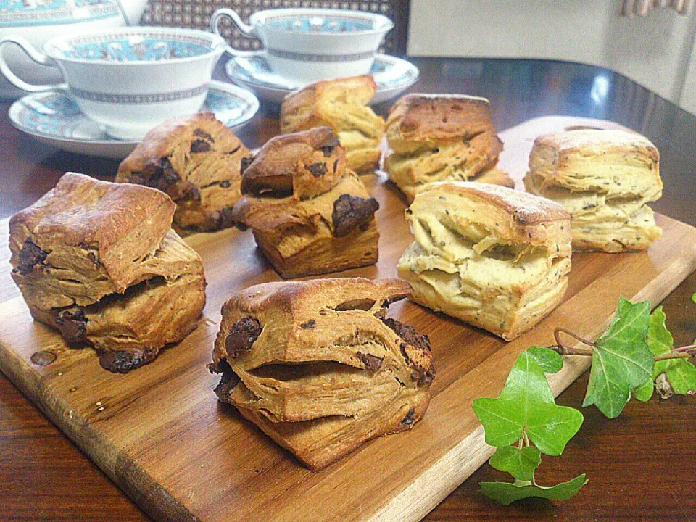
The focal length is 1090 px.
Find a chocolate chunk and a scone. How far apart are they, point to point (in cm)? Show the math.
Chocolate chunk: pixel (125, 359), depth ≈ 42.2 cm
Scone: pixel (322, 365), depth ≈ 39.3 cm
Difference in the image plane ≈ 7.7 cm
Depth difference = 42.2 - 39.3 = 2.9 cm
Straight-line distance = √(difference in the image plane² + depth difference²) = √(7.7² + 2.9²) = 8.2 cm
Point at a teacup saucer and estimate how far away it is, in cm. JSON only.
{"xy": [93, 138], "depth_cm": 57.8}
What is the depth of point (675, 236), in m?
0.51
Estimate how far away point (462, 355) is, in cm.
43.5
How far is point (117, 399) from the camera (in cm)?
41.1
